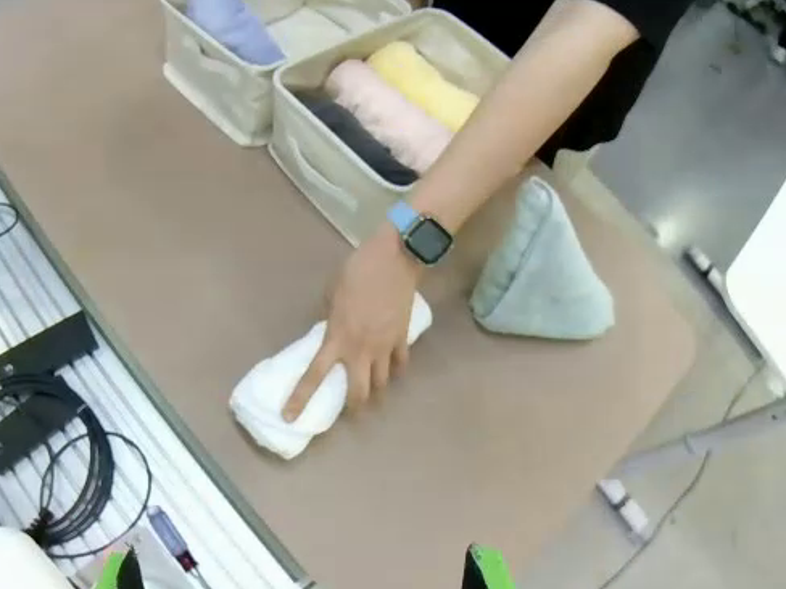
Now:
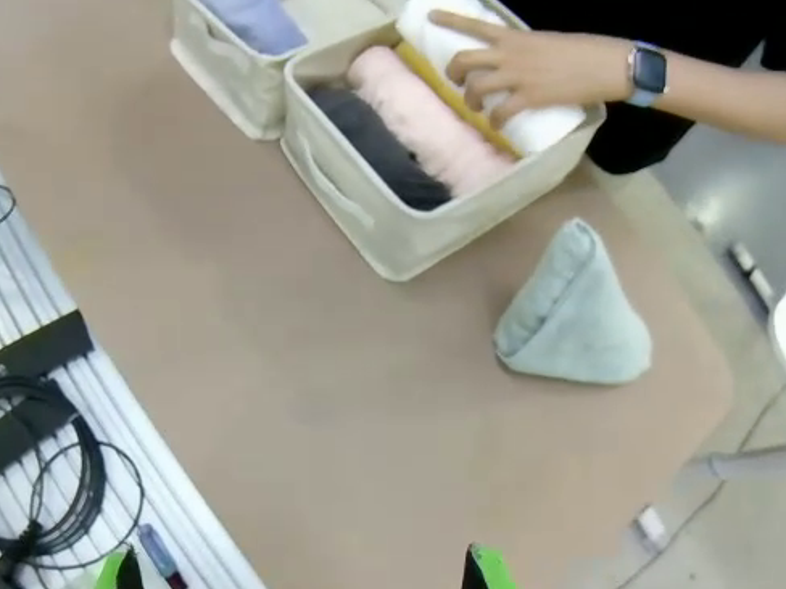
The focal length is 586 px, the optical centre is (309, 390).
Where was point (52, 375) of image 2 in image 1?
[58, 372]
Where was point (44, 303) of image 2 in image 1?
[48, 307]
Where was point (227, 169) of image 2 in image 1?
[224, 173]
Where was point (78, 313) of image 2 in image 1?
[81, 314]
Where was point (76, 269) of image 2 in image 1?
[80, 273]
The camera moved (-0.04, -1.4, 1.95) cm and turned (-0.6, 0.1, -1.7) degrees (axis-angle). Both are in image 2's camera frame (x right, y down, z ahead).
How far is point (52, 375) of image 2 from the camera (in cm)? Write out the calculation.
In image 1: (58, 372)
Lens distortion: too large to triangulate
Estimated depth ≈ 71.3 cm
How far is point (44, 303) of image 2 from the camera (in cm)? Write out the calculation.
In image 1: (48, 307)
Lens distortion: too large to triangulate
Estimated depth ≈ 73.2 cm
